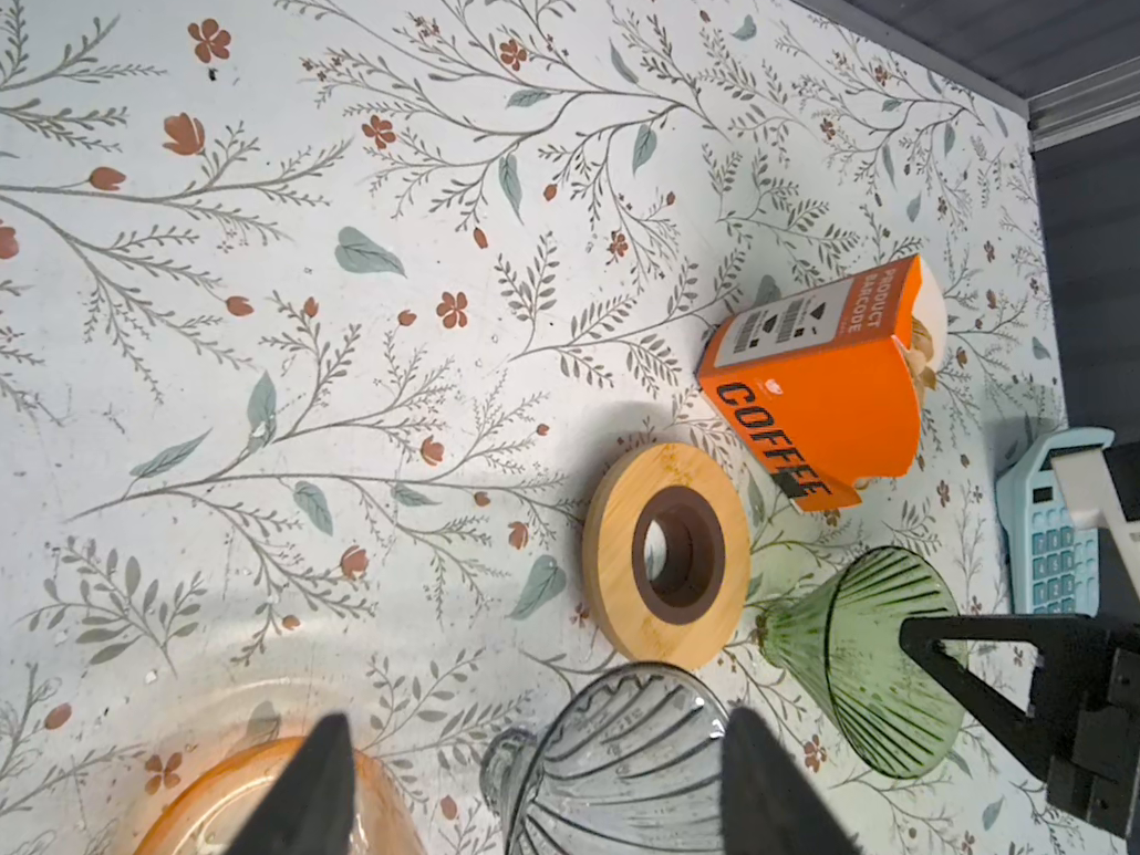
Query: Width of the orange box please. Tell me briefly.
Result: Around 10.7cm, I'd say.
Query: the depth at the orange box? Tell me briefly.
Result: Approximately 36.0cm.
